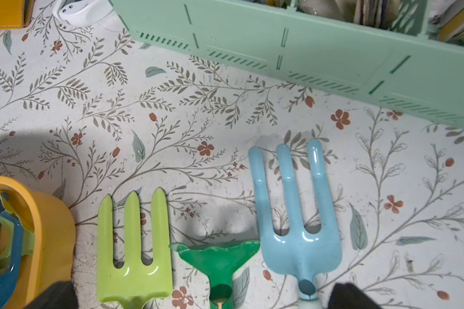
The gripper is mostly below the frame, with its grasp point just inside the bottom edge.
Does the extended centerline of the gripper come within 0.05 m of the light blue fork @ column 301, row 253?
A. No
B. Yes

A

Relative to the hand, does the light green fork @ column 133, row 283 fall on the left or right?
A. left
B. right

A

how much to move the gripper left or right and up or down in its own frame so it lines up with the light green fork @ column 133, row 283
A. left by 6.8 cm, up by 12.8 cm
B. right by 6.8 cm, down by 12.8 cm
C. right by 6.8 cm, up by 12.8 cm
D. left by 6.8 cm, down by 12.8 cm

D

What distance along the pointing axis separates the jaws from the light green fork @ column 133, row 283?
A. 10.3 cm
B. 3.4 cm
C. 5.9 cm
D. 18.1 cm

A

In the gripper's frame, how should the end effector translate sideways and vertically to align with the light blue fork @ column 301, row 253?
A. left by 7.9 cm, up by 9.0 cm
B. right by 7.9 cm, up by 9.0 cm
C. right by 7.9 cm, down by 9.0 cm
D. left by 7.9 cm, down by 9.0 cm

C

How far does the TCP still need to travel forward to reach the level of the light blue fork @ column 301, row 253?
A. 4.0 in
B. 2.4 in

A

